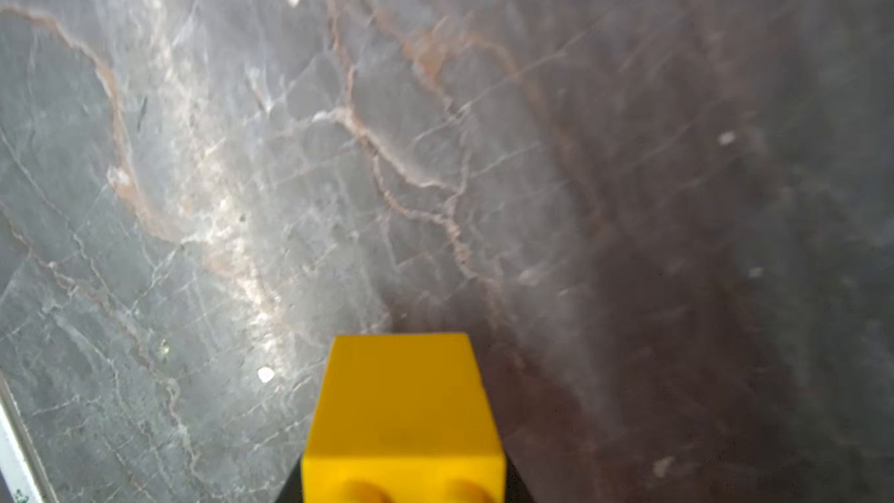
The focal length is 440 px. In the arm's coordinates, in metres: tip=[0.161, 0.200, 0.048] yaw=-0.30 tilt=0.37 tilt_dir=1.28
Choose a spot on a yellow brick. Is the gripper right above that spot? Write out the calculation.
Yellow brick: at (402, 467)
Where the gripper would land: (387, 474)
Gap right in the picture ≈ 0.002 m
Gap up in the picture ≈ 0.017 m
Picture right, in the arm's axes = (cos(yaw), sin(yaw)) = (cos(-0.30), sin(-0.30)) = (0.955, -0.296)
Picture up, in the arm's axes = (-sin(yaw), cos(yaw)) = (0.296, 0.955)
Move = gap right × picture right + gap up × picture up = 0.002 × (0.955, -0.296) + 0.017 × (0.296, 0.955) = (0.007, 0.016) m
Target = tip + move = (0.161, 0.200) + (0.007, 0.016) = (0.168, 0.216) m
Distance to move = √(0.007² + 0.016²) = 0.017 m
Lined up (within 0.02 m)? 0.017 < 0.02, so yes
